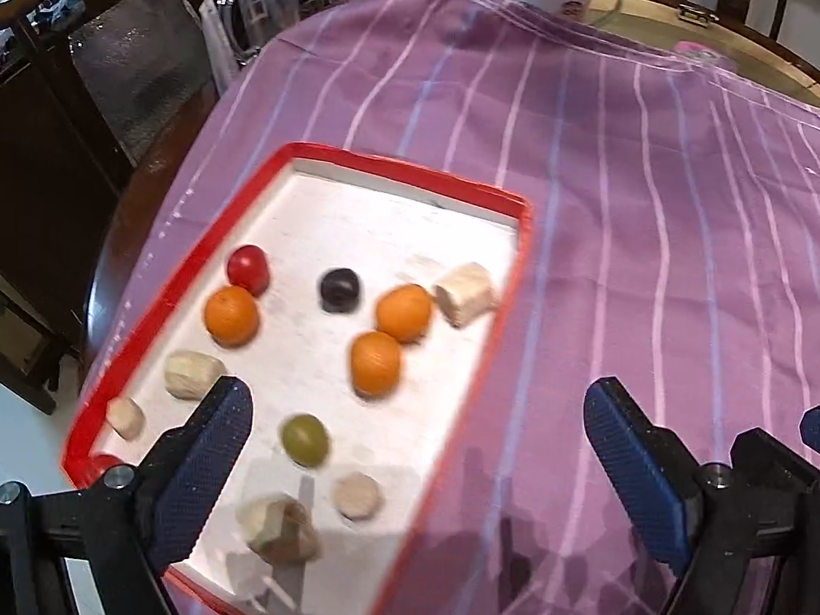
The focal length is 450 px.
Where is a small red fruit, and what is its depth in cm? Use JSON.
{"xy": [248, 268], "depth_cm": 27.3}
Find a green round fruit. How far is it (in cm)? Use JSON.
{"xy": [304, 441], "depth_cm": 20.6}
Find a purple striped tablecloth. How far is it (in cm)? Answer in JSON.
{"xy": [675, 205], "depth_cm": 31.9}
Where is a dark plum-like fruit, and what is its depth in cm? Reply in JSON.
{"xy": [338, 291], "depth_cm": 26.6}
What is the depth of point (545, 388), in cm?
23.9
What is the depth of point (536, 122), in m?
0.381
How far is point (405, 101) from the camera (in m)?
0.380
